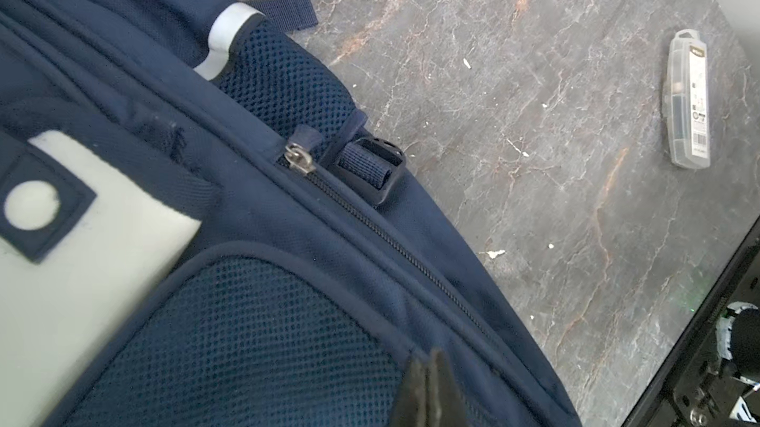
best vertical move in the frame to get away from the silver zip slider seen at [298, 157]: down
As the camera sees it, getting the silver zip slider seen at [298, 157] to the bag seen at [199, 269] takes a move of 1.0 inches left, 1.5 inches down and 1.1 inches back.
